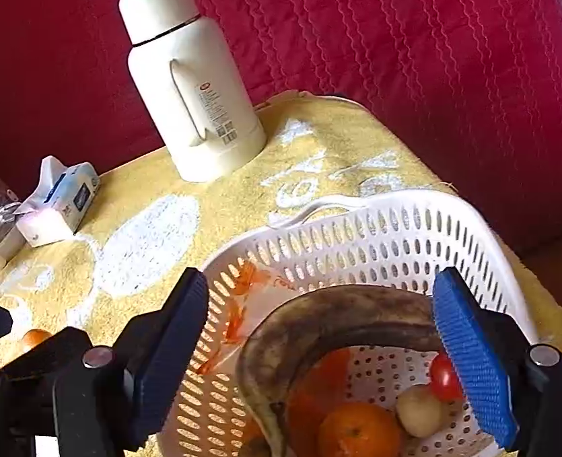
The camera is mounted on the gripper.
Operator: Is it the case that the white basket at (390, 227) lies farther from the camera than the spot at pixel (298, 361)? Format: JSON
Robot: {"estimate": true}
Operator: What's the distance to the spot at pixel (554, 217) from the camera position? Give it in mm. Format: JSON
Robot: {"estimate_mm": 1011}
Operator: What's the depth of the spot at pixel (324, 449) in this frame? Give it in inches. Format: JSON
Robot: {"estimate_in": 6.8}
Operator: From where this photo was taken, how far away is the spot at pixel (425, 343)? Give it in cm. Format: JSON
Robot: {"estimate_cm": 18.6}
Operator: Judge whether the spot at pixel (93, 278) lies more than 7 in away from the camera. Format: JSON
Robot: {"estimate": true}
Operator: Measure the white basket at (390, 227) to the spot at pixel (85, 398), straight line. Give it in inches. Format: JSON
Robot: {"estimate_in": 7.9}
